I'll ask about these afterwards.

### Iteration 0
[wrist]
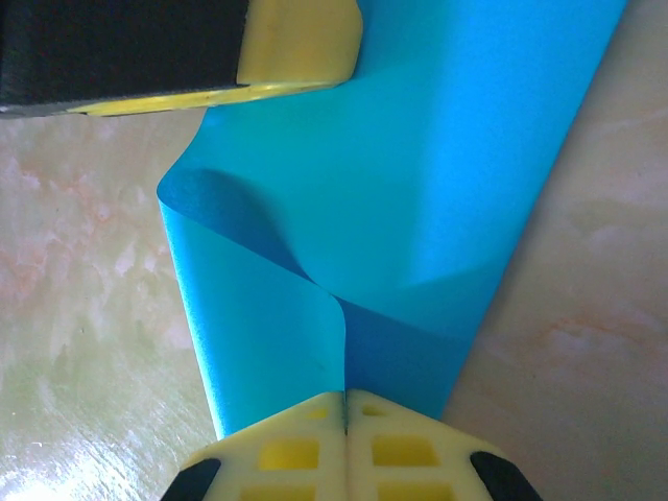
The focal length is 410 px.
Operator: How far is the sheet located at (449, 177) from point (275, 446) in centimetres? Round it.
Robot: 6
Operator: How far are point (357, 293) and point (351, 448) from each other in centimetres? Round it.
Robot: 4
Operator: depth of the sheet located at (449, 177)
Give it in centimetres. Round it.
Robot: 9

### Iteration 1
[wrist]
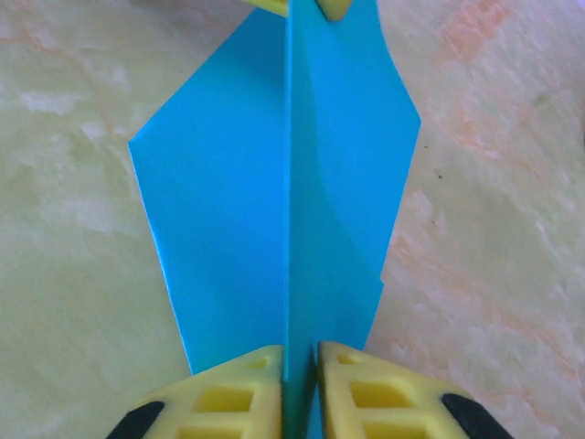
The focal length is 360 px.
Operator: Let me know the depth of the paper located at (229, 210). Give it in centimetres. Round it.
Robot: 12

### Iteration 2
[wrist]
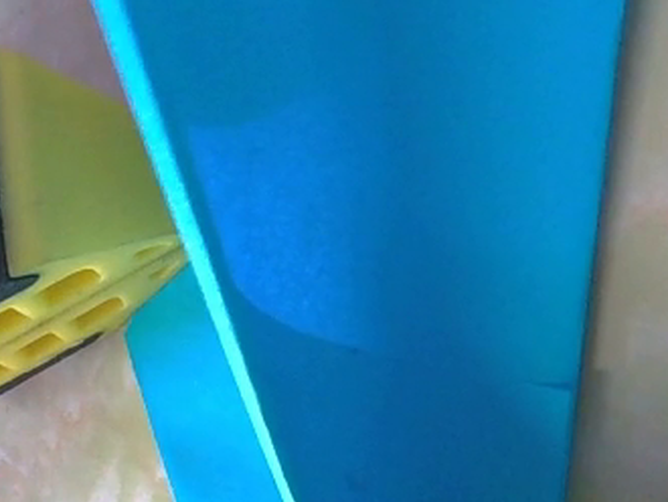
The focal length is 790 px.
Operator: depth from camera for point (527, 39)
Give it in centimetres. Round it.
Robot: 9

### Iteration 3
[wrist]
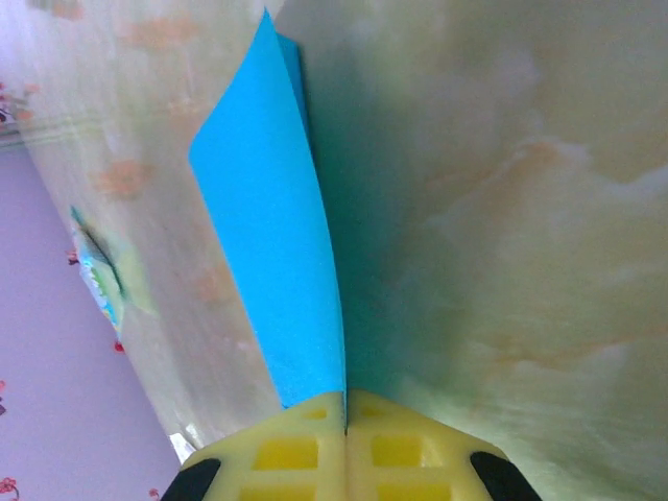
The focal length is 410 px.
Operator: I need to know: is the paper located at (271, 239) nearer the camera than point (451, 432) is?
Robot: no
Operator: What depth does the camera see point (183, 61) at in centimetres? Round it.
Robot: 13
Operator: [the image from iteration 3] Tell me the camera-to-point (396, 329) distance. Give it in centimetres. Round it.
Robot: 10
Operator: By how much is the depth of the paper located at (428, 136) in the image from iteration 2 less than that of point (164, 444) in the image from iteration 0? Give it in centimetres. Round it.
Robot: 4
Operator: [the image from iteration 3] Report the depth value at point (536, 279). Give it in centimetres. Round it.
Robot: 7
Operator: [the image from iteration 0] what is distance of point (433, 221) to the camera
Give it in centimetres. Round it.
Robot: 9
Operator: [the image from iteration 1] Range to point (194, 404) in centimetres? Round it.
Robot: 7
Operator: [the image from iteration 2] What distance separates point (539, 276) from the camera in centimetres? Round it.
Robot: 9
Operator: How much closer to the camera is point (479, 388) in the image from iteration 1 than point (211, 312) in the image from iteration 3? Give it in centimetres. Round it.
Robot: 8
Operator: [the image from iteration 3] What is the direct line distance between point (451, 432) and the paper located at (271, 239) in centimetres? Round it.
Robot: 8
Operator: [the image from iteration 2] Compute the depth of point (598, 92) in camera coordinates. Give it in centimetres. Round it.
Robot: 9
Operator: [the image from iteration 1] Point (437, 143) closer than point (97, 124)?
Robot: no
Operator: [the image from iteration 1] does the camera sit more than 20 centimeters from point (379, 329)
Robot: no
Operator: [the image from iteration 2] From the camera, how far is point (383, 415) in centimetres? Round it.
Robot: 8
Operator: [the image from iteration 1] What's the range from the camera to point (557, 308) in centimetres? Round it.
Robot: 18
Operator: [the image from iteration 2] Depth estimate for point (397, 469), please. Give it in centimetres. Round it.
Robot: 8
